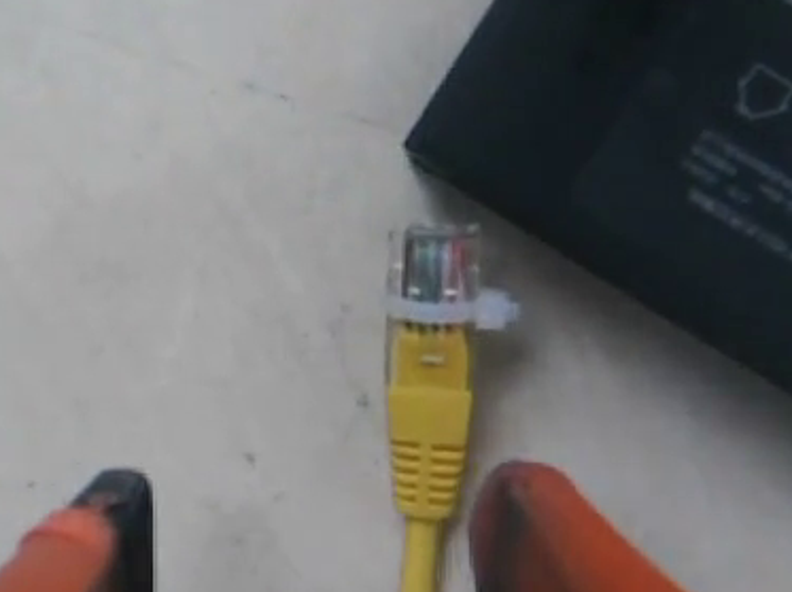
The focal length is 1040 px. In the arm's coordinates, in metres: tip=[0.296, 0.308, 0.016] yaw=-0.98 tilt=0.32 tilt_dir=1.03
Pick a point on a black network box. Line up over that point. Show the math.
Black network box: pixel (735, 81)
Where the gripper would land: (355, 476)
Offset right in the picture ≈ 0.043 m
Offset up in the picture ≈ 0.054 m
Picture right, in the arm's axes = (cos(yaw), sin(yaw)) = (cos(-0.98), sin(-0.98)) = (0.557, -0.830)
Picture up, in the arm's axes = (-sin(yaw), cos(yaw)) = (0.830, 0.557)
Move = offset right × picture right + offset up × picture up = 0.043 × (0.557, -0.830) + 0.054 × (0.830, 0.557) = (0.069, -0.006) m
Target = tip + move = (0.296, 0.308) + (0.069, -0.006) = (0.365, 0.302) m
Length of the move = √(0.069² + (-0.006)²) = 0.069 m
Lined up before the move (within 0.02 m)? 0.069 ≥ 0.02, so no
